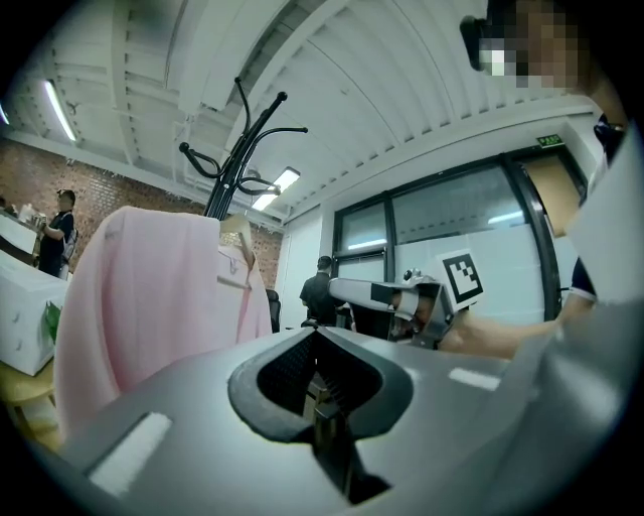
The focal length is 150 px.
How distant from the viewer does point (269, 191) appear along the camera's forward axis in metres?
0.355

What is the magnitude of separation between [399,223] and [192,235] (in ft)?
7.031

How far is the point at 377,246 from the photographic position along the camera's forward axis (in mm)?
1878

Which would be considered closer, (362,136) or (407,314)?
(407,314)

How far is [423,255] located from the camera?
1.522 metres

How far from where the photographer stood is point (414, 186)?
176.0cm

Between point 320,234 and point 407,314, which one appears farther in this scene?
point 320,234

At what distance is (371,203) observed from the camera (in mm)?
2221

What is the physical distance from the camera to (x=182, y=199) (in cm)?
210.2

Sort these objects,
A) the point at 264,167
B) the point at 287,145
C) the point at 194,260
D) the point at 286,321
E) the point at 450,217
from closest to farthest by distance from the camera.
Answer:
the point at 194,260, the point at 450,217, the point at 287,145, the point at 264,167, the point at 286,321

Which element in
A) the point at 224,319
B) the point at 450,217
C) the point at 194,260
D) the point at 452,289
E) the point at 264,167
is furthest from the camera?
the point at 264,167

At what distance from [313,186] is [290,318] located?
2.334 metres

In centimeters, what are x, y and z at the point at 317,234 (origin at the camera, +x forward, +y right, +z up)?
(249.3, -4.4, 36.2)

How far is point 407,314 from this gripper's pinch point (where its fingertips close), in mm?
91

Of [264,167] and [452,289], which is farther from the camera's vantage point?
[264,167]

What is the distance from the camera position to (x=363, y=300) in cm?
15.3

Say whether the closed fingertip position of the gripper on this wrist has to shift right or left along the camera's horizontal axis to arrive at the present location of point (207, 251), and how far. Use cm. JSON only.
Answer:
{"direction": "left", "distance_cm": 16.0}

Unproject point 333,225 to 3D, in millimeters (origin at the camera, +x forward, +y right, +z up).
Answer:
(2615, 234, 540)

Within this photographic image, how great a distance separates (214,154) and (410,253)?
3013mm

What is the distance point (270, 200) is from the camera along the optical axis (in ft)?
7.142

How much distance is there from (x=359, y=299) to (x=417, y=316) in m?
0.067

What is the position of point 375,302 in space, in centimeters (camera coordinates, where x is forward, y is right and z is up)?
(15.1, 5.8, -4.9)

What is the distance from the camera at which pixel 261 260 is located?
303.5 cm

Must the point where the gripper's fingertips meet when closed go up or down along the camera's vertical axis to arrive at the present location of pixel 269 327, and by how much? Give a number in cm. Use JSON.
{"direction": "down", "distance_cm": 15.7}

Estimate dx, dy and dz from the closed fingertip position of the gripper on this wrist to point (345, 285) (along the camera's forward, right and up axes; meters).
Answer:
(0.050, 0.019, 0.022)

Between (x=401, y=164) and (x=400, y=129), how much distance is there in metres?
0.416

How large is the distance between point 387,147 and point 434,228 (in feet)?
3.757
